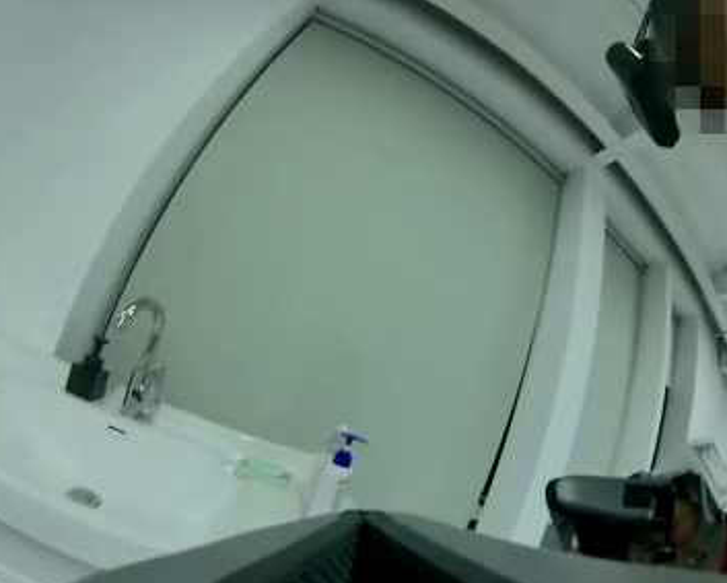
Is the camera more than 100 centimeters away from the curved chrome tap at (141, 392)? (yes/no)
No
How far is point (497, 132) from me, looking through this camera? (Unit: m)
It's 1.351 meters away.
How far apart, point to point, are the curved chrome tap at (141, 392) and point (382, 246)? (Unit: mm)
Around 788 millimeters.
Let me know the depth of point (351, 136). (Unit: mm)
I'd say 1065 millimeters.
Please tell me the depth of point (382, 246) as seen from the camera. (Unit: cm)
The depth is 102.3 centimeters.
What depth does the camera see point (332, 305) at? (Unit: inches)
It's about 36.5 inches away.
